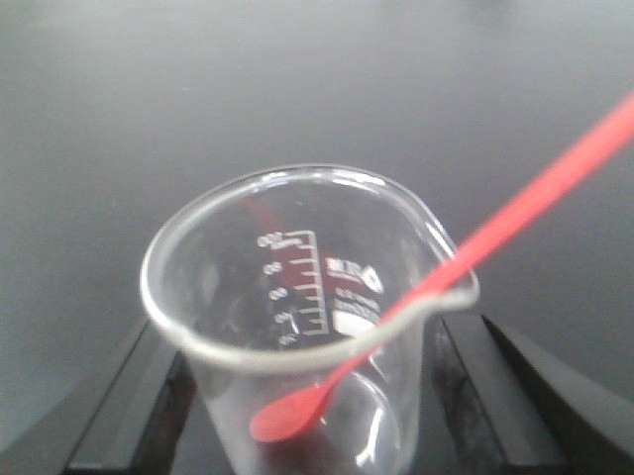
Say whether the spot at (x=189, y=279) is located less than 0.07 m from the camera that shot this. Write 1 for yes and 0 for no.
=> 0
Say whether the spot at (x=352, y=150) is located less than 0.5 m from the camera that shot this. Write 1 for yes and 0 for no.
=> 1
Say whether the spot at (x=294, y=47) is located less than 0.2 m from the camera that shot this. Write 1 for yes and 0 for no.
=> 0
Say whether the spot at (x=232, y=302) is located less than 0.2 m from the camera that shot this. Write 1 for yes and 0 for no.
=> 1
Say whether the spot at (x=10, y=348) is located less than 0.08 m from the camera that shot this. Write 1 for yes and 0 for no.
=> 0
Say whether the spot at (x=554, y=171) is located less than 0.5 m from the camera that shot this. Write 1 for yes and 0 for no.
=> 1
